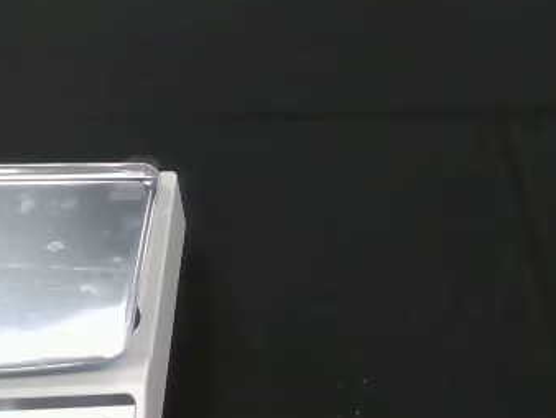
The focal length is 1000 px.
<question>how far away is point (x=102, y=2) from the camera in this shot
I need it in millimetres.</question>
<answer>Depth: 928mm.</answer>
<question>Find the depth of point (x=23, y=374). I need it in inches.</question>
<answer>Looks like 21.5in.</answer>
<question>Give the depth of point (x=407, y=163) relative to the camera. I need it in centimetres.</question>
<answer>75.3cm or so.</answer>
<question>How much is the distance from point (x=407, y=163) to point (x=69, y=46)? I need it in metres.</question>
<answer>Straight line: 0.321m.</answer>
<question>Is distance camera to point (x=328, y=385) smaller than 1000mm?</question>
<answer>yep</answer>
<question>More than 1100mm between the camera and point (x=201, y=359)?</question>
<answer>nope</answer>
